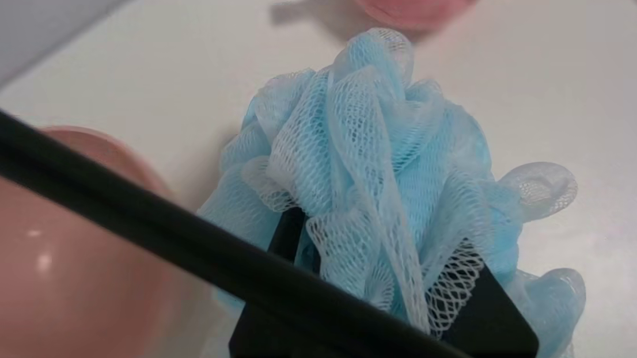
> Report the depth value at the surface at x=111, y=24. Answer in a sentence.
The camera is separated from the surface at x=111, y=24 by 31.5 centimetres.
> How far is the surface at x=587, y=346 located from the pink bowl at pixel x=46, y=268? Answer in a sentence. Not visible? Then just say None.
Taking depth into account, the surface at x=587, y=346 and the pink bowl at pixel x=46, y=268 are 35.0 centimetres apart.
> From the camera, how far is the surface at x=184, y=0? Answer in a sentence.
The z-distance from the camera to the surface at x=184, y=0 is 31.0 centimetres.
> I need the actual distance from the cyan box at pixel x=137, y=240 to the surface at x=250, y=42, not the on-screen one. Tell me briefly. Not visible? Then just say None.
None
